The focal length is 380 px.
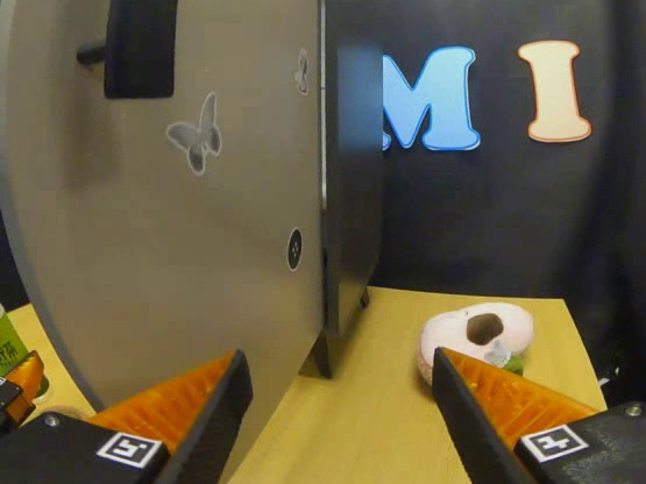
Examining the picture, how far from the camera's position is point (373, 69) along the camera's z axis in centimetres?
51.1

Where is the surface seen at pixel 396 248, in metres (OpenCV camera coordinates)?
(0.168, 0.019, 0.842)

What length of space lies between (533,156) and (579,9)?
475 mm

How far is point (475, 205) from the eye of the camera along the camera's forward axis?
2.526ft

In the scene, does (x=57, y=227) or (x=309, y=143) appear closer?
(x=57, y=227)

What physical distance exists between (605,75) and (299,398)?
98.1 cm

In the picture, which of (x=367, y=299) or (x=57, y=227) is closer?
(x=57, y=227)

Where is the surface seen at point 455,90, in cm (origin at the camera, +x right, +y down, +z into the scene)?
(29.6, -37.5, 71.9)

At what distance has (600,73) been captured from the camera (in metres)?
0.601

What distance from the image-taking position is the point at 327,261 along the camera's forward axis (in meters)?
0.436

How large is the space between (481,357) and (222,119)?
1.521ft

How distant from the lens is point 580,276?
72.8 centimetres

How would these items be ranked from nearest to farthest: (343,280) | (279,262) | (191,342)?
(191,342) → (279,262) → (343,280)

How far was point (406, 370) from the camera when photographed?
1.782 ft

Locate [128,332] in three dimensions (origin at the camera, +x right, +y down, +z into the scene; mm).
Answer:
(-86, 48, 145)

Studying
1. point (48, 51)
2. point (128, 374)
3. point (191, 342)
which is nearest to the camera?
point (48, 51)

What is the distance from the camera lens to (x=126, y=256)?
0.141 m

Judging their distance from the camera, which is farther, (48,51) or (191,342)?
(191,342)

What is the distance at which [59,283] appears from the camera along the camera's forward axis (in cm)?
10.8

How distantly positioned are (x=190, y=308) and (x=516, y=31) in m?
0.923

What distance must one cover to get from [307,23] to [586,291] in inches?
34.26

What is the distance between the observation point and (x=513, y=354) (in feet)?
1.521

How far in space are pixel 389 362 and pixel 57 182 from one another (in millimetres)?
558
